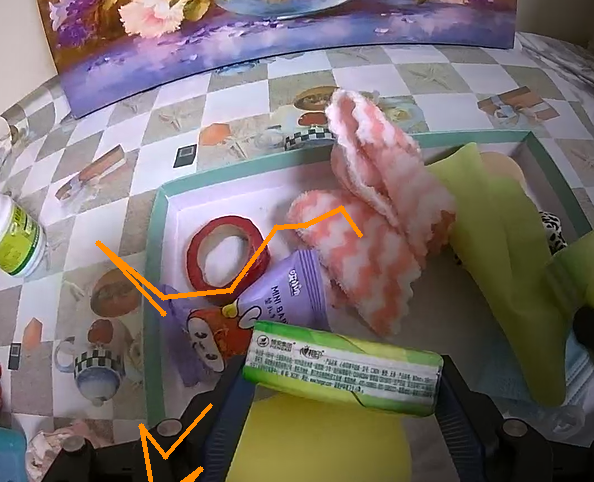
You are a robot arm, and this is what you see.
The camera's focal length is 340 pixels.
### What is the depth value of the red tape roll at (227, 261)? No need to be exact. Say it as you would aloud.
twenty-two centimetres

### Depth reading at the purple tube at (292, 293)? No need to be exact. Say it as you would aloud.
sixteen centimetres

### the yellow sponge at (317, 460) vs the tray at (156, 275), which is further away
the tray

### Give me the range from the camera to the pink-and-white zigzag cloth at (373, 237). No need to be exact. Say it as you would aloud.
eighteen centimetres

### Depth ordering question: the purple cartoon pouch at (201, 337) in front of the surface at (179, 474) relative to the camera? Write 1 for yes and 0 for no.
0

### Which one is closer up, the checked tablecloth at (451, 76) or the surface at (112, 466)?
the surface at (112, 466)

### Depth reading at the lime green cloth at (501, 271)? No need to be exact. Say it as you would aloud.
fifteen centimetres

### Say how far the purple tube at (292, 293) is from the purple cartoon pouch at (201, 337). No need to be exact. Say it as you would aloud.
five centimetres

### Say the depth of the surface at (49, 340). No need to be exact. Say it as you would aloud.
twenty-two centimetres

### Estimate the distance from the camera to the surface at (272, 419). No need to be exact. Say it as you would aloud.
fourteen centimetres

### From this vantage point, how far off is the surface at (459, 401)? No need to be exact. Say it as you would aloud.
eight centimetres

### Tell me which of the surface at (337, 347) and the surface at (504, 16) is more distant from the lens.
the surface at (504, 16)

